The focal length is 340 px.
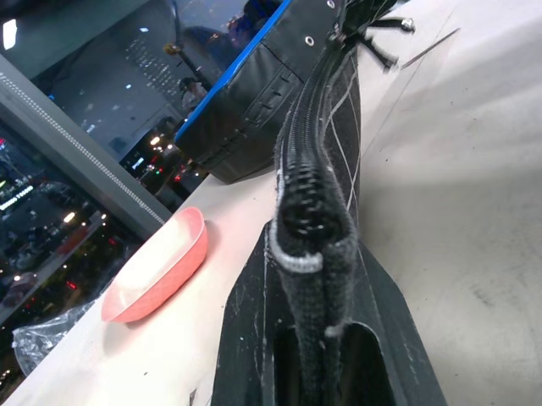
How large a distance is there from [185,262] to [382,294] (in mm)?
283

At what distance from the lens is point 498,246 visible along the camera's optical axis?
144 millimetres

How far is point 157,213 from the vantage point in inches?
31.60

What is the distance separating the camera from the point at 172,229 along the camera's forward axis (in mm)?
415

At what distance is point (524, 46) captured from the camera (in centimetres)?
24.3

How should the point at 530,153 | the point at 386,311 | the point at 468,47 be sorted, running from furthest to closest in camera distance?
1. the point at 468,47
2. the point at 530,153
3. the point at 386,311

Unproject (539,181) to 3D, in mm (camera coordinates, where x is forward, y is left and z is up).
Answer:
(152, -125, 11)

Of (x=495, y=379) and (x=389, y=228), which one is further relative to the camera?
(x=389, y=228)

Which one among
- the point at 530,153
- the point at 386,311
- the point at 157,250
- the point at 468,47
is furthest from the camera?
the point at 157,250

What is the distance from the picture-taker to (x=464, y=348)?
4.82 inches

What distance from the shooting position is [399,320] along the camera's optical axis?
0.06 metres

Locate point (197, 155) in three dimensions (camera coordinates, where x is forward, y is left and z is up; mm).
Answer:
(479, 102, 73)

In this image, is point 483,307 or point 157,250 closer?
point 483,307

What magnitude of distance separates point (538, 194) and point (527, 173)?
0.02 metres

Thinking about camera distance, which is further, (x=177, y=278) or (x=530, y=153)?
(x=177, y=278)

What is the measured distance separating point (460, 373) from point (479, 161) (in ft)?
0.40

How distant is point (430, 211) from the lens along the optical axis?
18.4 centimetres

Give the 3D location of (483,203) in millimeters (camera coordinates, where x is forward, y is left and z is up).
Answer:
(165, -106, 1)

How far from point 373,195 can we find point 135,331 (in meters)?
0.27

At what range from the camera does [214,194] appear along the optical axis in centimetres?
50.3

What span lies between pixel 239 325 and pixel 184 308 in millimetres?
260

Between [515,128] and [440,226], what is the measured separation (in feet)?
0.25

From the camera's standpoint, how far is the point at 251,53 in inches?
13.75
